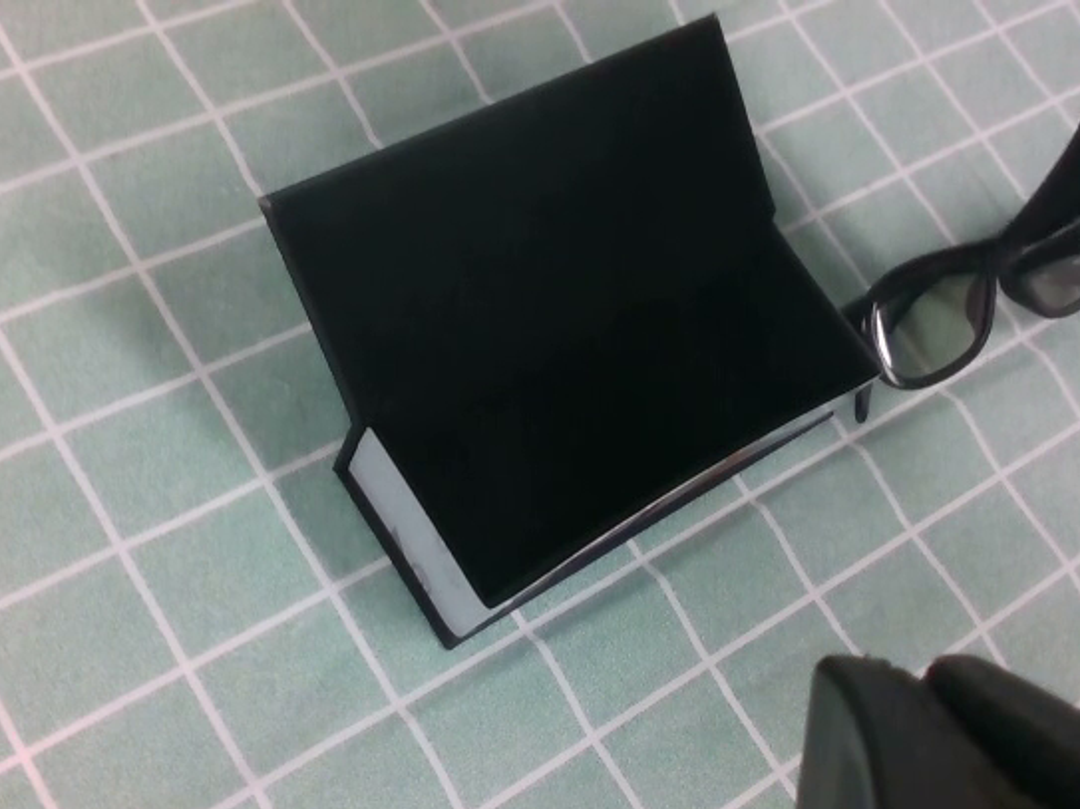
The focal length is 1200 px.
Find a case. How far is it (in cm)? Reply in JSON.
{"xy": [577, 358], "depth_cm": 35.8}
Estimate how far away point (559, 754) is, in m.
0.357
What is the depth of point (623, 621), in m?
0.376
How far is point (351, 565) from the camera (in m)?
0.360
